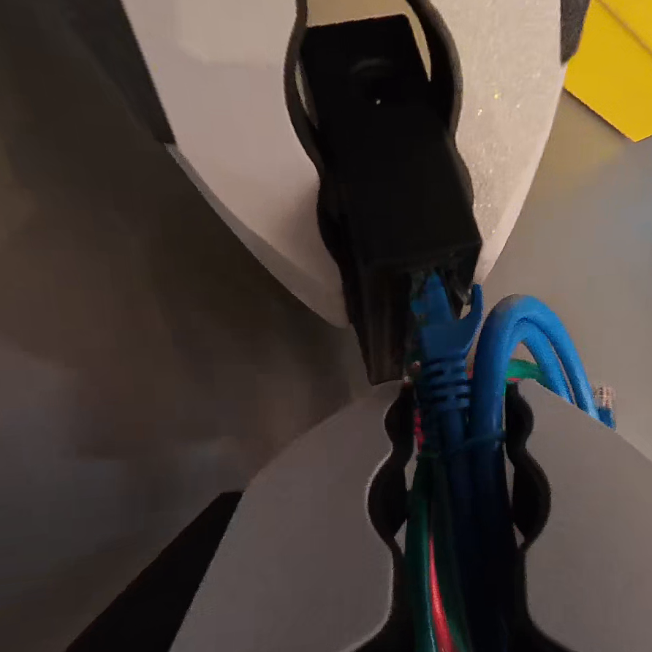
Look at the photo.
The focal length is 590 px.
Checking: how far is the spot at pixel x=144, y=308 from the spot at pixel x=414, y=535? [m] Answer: 0.092 meters
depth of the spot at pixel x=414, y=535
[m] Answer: 0.125 meters
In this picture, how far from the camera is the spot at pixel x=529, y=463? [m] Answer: 0.093 meters
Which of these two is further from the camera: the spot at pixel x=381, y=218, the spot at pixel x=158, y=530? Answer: The spot at pixel x=158, y=530
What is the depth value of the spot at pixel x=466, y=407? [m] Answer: 0.111 meters
